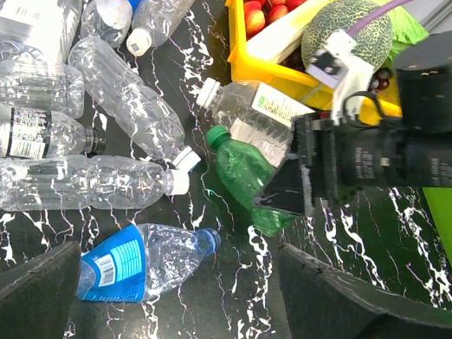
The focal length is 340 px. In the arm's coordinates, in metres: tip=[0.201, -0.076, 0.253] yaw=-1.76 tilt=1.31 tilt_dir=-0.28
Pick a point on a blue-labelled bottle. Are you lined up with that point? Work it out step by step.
Blue-labelled bottle: at (141, 263)
Where the gripper would land if it went straight down: (110, 314)
Offset right in the picture ≈ 0.022 m
Offset up in the picture ≈ 0.045 m
Picture right, in the arm's axes = (cos(yaw), sin(yaw)) = (cos(-1.76), sin(-1.76)) = (-0.188, -0.982)
Picture up, in the arm's axes = (-sin(yaw), cos(yaw)) = (0.982, -0.188)
Move = offset right * picture right + offset up * picture up = 0.022 * (-0.188, -0.982) + 0.045 * (0.982, -0.188) = (0.040, -0.030) m
New position = tip + move = (0.201, -0.076) + (0.040, -0.030) = (0.241, -0.106) m
Distance to move = sqrt(0.040^2 + (-0.030)^2) = 0.050 m
Lined up (within 0.02 m)? 0.050 >= 0.02, so no
